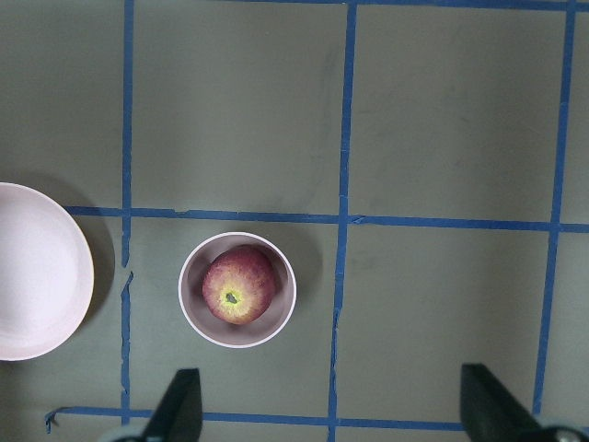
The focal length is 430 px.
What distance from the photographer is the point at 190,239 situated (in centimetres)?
48.2

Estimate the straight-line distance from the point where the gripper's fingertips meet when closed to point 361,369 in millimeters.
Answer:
351

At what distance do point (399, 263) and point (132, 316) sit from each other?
30.9 centimetres

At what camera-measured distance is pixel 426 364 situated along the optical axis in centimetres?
48.4

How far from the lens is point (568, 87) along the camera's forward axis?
1.507 ft

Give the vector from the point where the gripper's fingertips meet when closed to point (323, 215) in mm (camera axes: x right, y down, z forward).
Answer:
(19, -66, 315)

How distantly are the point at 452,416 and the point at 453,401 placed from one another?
0.018 m

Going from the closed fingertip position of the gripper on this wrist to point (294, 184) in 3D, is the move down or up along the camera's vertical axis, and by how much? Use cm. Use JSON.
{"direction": "up", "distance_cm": 10.0}

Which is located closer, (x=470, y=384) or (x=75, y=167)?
(x=470, y=384)

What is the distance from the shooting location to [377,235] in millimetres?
475

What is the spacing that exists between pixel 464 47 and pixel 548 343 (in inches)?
13.43

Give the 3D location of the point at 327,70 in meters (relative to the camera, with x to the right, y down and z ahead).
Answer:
(0.034, -0.165, 0.463)

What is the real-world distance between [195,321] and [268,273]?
8.9 cm

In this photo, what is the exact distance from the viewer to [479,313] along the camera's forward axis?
47.7cm

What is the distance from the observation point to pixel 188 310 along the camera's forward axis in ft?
1.431

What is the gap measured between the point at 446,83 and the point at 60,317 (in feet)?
1.646

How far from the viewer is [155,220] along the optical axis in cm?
48.0

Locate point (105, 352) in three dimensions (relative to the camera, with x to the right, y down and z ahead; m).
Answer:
(-0.220, 0.150, 0.493)

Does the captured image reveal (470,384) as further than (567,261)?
No

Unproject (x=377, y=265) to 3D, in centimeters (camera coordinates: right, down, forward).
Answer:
(9.1, 4.8, 47.7)

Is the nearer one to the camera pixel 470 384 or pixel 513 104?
pixel 470 384

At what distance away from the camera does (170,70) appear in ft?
1.530

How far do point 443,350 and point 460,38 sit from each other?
34.3cm

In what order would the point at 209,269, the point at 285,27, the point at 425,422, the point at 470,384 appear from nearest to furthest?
1. the point at 470,384
2. the point at 209,269
3. the point at 285,27
4. the point at 425,422

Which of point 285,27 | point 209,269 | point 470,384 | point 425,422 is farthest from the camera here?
point 425,422

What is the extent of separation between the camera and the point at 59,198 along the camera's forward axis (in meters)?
0.479

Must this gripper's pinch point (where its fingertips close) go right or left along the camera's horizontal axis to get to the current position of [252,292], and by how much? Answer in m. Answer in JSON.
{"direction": "left", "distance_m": 0.055}
